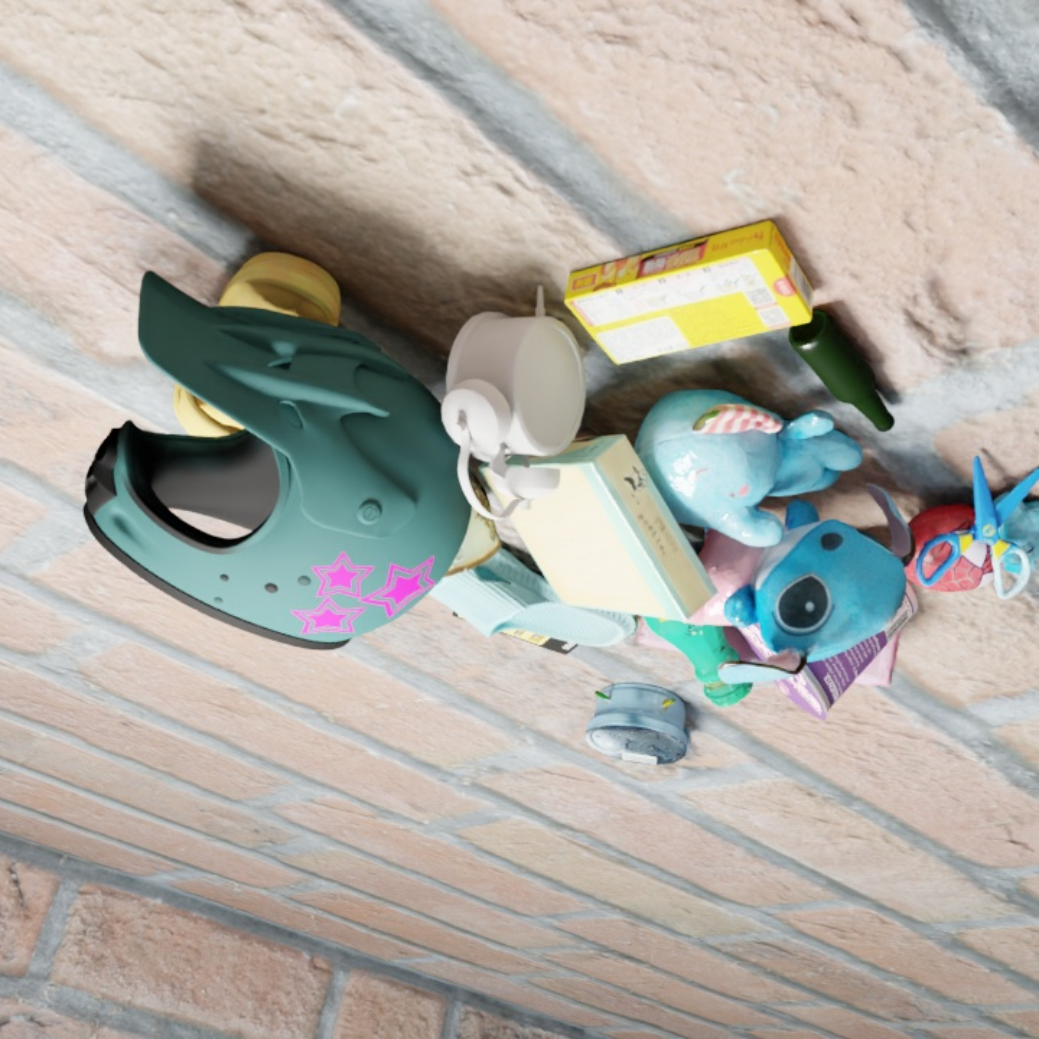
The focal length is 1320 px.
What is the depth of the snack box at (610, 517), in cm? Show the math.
Opposite edges: (572, 443), (681, 620)
Actual size across the line of sight ~ 16.2 cm
Size in the image = sqrt((681 - 572)**2 + (620 - 443)**2) = 208 px
Depth = focal length * actual size / size in the image = 1320 * 16.2 / 208 = 102.8 cm
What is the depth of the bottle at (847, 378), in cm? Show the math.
Opposite edges: (803, 324), (891, 428)
Actual size across the line of sight ~ 9.6 cm
Size in the image = sqrt((891 - 803)**2 + (428 - 324)**2) = 136 px
Depth = focal length * actual size / size in the image = 1320 * 9.6 / 136 = 93.2 cm
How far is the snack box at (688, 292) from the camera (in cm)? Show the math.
Opposite edges: (582, 325), (801, 267)
Actual size across the line of sight ~ 15.1 cm
Size in the image = sqrt((801 - 582)**2 + (325 - 267)**2) = 227 px
Depth = focal length * actual size / size in the image = 1320 * 15.1 / 227 = 87.8 cm
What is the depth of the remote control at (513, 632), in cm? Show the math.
Opposite edges: (460, 618), (576, 646)
Actual size across the line of sight ~ 12.5 cm
Size in the image = sqrt((576 - 460)**2 + (646 - 618)**2) = 119 px
Depth = focal length * actual size / size in the image = 1320 * 12.5 / 119 = 138.7 cm
